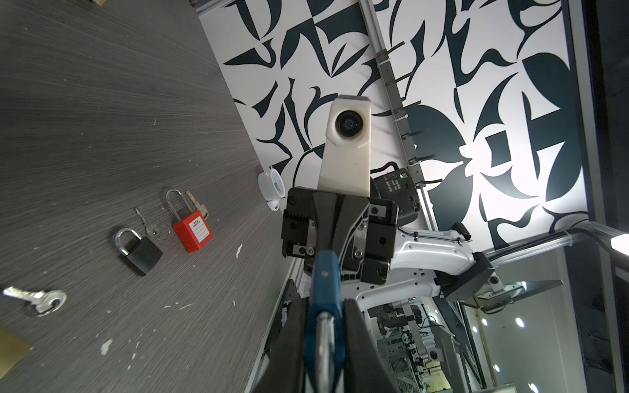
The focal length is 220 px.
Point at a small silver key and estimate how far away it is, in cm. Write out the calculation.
Pixel: (197, 205)
Edges: (188, 190), (207, 215)
Apparent size = sqrt((207 - 188)^2 + (215 - 190)^2) = 31 px
Real size ≈ 4.9 cm
Depth = focal length * real size / apparent size = 220 * 4.9 / 31 = 34.8 cm
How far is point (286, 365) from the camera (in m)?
0.060
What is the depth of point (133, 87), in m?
0.318
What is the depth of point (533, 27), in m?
0.603
